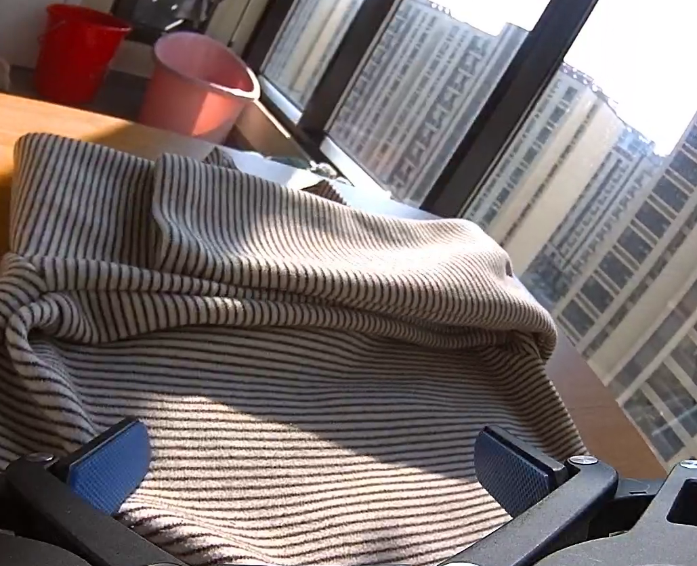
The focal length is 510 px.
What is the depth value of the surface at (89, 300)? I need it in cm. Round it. 16 cm.
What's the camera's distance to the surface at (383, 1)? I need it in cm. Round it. 151 cm.
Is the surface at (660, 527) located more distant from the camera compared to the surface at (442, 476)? Nope.
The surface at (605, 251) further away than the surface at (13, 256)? Yep.
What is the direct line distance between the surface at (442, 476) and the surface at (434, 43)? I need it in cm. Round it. 147 cm.
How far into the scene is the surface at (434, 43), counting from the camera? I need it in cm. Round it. 139 cm.
